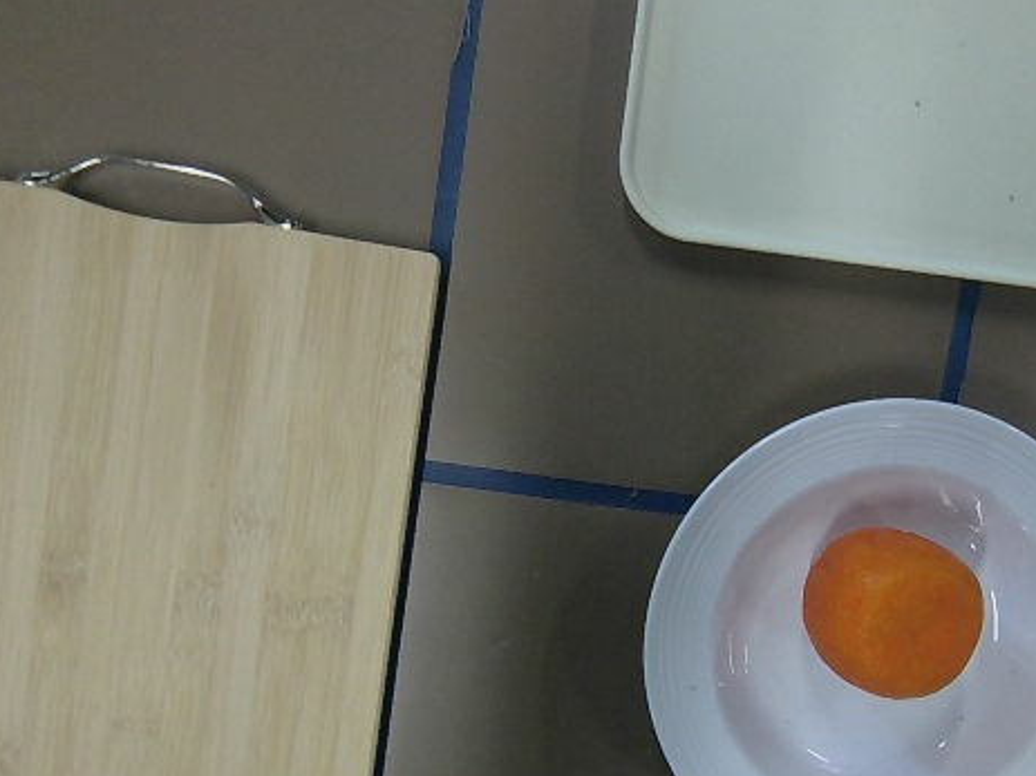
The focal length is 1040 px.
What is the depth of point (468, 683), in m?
0.482
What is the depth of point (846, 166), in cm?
46.9
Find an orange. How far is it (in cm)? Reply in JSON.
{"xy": [893, 609], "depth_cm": 41.8}
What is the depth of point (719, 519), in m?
0.453
